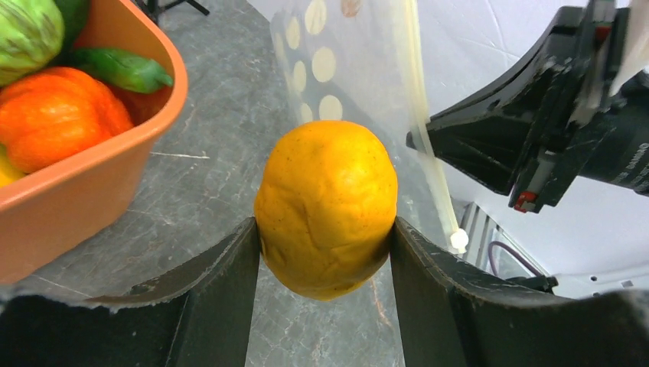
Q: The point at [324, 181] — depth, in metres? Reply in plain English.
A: Along the camera's viewing axis, the point at [324, 181] is 0.110 metres out.
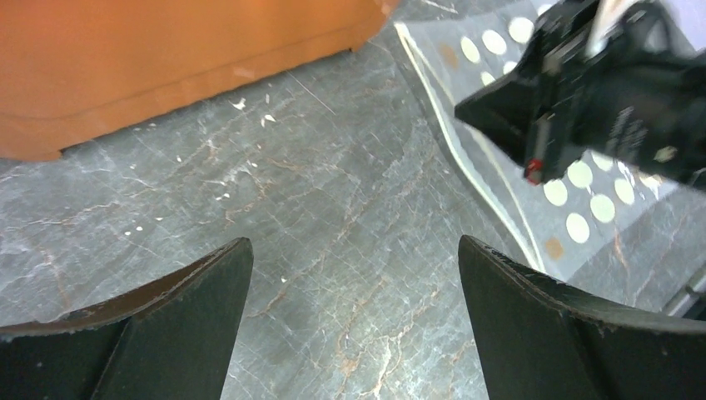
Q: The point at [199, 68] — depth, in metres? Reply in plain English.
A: Along the camera's viewing axis, the point at [199, 68] is 0.214 metres out.
